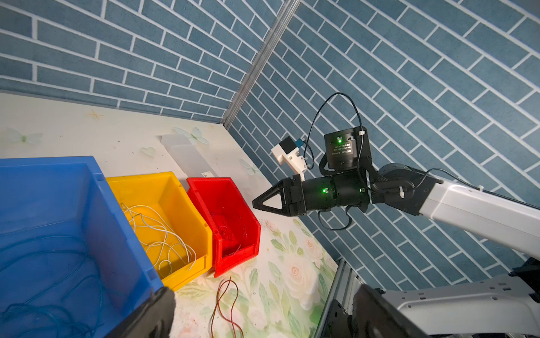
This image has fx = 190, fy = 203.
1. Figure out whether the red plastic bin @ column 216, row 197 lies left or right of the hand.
Left
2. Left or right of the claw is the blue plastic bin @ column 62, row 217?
Left
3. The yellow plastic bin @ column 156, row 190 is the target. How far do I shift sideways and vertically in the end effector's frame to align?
200 millimeters to the left, 86 millimeters down
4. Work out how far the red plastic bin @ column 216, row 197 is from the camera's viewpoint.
462 millimeters
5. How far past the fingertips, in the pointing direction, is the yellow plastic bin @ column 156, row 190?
245 millimeters
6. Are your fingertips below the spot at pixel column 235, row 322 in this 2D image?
No
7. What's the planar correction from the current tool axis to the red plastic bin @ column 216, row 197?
115 millimeters to the left, 155 millimeters down
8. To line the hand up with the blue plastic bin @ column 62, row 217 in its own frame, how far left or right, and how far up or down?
280 millimeters to the left, 72 millimeters down
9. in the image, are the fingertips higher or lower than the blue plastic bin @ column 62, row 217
Lower
